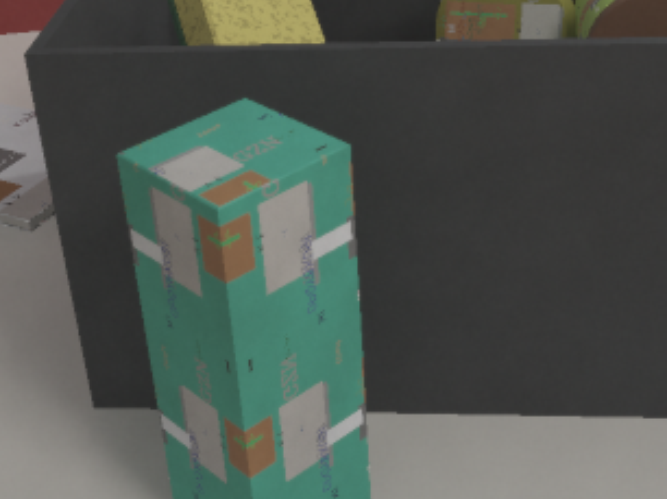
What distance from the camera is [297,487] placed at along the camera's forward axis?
584 millimetres

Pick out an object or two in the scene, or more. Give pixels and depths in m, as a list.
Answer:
- box (253, 330): 0.522 m

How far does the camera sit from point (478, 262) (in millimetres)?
637

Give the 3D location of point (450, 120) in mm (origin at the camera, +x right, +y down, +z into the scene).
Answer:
(56, -62, 595)

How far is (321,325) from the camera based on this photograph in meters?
0.55

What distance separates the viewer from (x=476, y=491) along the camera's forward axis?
0.64 metres

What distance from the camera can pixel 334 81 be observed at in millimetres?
589

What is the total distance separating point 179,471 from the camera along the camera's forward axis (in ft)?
2.01

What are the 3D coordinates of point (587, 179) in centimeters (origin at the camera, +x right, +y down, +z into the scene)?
(12.3, -3.4, 60.5)

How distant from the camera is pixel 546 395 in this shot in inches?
26.75

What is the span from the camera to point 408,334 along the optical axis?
2.185 ft

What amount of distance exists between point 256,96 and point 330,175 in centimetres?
9.6

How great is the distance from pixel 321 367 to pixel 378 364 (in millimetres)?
120
